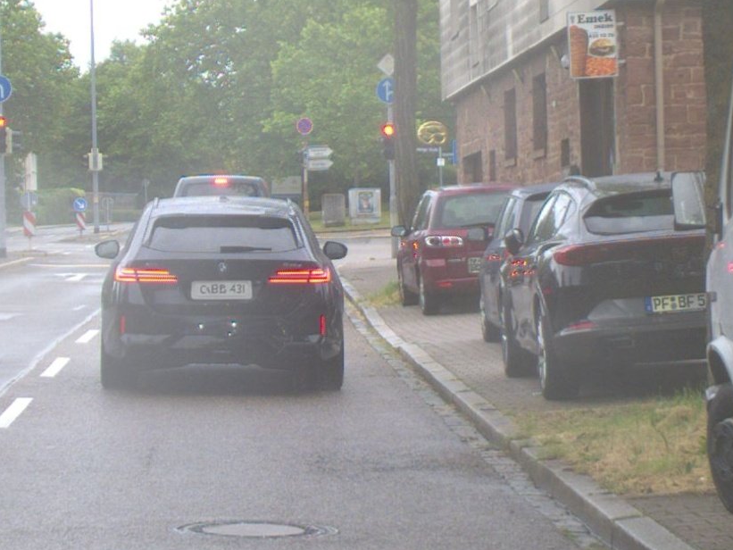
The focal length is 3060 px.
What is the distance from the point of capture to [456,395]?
890 inches

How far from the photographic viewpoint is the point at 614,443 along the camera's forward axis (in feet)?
55.3

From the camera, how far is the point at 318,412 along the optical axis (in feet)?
67.8

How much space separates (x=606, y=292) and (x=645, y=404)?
33.9 inches

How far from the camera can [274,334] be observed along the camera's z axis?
2283 cm

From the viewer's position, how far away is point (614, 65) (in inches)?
1595

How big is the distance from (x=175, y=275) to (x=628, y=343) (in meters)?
4.02

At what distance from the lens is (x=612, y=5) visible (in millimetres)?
40598

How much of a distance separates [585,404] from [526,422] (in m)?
1.09

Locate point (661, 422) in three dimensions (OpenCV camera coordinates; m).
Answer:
(1.66, 0.83, 17.33)

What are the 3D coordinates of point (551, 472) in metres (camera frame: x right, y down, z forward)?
(1.01, 1.07, 16.77)

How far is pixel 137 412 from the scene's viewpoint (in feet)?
67.2

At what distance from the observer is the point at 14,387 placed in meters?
23.1

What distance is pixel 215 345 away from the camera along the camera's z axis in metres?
22.7

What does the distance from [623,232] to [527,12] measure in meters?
32.4

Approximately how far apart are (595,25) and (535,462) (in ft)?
78.2

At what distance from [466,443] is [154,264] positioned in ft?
16.8

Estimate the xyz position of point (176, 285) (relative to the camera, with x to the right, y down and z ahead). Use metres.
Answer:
(-1.42, 0.08, 22.79)
